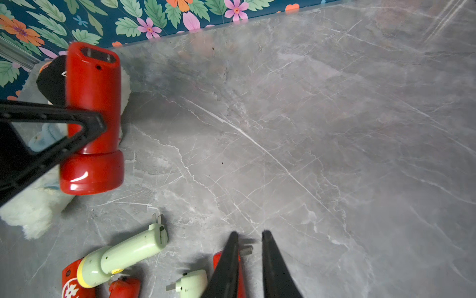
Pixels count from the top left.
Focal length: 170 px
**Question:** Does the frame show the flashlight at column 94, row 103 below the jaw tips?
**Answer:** No.

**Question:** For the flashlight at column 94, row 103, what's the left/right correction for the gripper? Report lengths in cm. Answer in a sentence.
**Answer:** Centering the tool tip on the flashlight at column 94, row 103 calls for a sideways translation of 12.2 centimeters to the left.

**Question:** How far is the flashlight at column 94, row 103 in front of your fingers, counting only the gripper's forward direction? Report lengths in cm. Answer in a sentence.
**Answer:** Along the gripper's pointing direction, the flashlight at column 94, row 103 lies ahead of the fingertips by 6.8 centimeters.

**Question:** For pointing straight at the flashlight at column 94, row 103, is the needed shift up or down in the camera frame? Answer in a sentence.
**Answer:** Per the wrist feed, pointing the jaws at the flashlight at column 94, row 103 needs a move up.

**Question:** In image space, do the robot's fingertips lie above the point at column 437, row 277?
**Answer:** Yes.

